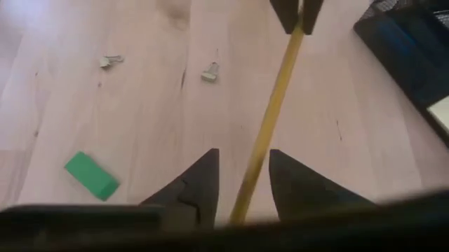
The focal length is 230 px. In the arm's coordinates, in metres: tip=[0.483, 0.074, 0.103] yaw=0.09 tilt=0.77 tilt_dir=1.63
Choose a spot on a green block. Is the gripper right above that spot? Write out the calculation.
Green block: at (100, 183)
Where the gripper would land: (232, 191)
Gap right in the picture: about -0.119 m
Gap up in the picture: about 0.006 m
Picture right, in the arm's axes = (cos(yaw), sin(yaw)) = (cos(0.09), sin(0.09)) = (0.996, 0.090)
Picture up, in the arm's axes = (-sin(yaw), cos(yaw)) = (-0.090, 0.996)
Move = gap right * picture right + gap up * picture up = -0.119 * (0.996, 0.090) + 0.006 * (-0.090, 0.996) = (-0.119, -0.005) m
Target = tip + move = (0.483, 0.074) + (-0.119, -0.005) = (0.364, 0.069) m
Length of the move = sqrt((-0.119)^2 + (-0.005)^2) = 0.119 m
Lined up (within 0.02 m)? 0.119 >= 0.02, so no
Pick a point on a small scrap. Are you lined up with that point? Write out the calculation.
Small scrap: at (209, 75)
Where the gripper would land: (232, 191)
Gap right in the picture: about -0.024 m
Gap up in the picture: about 0.121 m
Picture right, in the arm's axes = (cos(yaw), sin(yaw)) = (cos(0.09), sin(0.09)) = (0.996, 0.090)
Picture up, in the arm's axes = (-sin(yaw), cos(yaw)) = (-0.090, 0.996)
Move = gap right * picture right + gap up * picture up = -0.024 * (0.996, 0.090) + 0.121 * (-0.090, 0.996) = (-0.035, 0.118) m
Target = tip + move = (0.483, 0.074) + (-0.035, 0.118) = (0.448, 0.192) m
Length of the move = sqrt((-0.035)^2 + 0.118^2) = 0.123 m
Lined up (within 0.02 m)? 0.123 >= 0.02, so no
